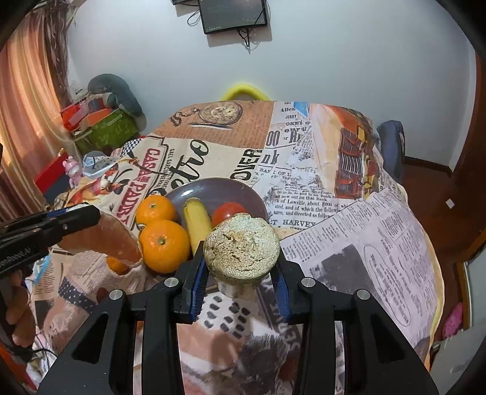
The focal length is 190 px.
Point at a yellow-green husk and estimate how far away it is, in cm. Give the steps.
Location: (241, 251)
Edge pixels: (209, 233), (268, 273)
Apparent size = √((268 − 209)² + (273 − 233)²) = 71 px
Actual size ≈ 4.0 cm
Distance from the camera = focal length × actual size / apparent size = 190 × 4.0 / 71 = 10.7 cm
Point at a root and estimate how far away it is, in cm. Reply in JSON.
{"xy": [103, 240], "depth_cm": 14.4}
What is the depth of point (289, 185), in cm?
32.6
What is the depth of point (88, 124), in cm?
98.6
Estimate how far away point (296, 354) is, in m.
0.142
